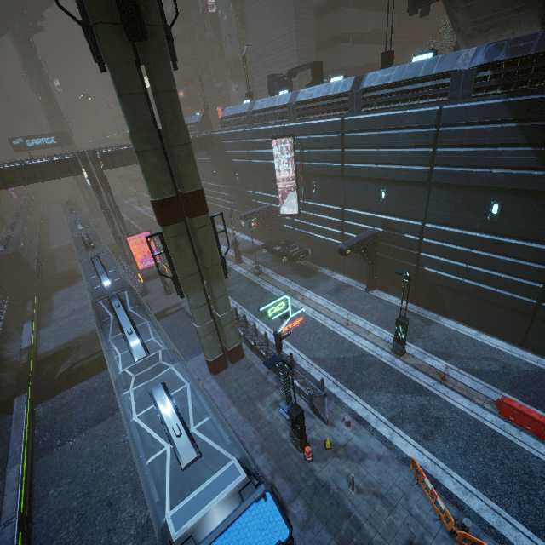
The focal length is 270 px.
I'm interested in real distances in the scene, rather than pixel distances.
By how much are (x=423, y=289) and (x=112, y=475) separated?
20.1m

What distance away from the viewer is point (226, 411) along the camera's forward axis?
45.0 feet

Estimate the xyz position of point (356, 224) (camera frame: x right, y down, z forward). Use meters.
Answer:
(6.20, -3.56, 20.16)

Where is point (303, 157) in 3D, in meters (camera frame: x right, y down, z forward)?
(2.47, -9.18, 21.67)

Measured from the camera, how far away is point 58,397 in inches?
679

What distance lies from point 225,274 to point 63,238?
1924 inches

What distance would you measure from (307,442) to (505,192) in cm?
1455

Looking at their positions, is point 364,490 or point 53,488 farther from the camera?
point 53,488

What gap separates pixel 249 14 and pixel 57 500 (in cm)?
4883

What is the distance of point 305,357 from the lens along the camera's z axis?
53.0ft

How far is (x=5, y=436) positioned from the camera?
1508 cm

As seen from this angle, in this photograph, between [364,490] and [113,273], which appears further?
[113,273]

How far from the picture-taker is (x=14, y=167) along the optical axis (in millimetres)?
22578

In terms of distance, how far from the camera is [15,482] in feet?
40.6

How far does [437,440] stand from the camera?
11.3 metres

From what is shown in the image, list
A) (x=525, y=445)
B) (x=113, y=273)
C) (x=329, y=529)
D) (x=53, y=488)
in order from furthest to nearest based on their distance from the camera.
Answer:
1. (x=113, y=273)
2. (x=53, y=488)
3. (x=525, y=445)
4. (x=329, y=529)

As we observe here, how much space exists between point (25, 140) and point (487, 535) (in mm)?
62648

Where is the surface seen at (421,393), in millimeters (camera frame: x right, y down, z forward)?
(7213, 5890, 13227)

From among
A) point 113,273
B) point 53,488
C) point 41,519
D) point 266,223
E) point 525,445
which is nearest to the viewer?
point 525,445

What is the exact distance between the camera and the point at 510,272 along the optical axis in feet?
44.9

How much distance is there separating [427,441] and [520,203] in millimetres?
11396

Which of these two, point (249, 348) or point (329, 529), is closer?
point (329, 529)

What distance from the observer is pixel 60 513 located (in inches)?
462
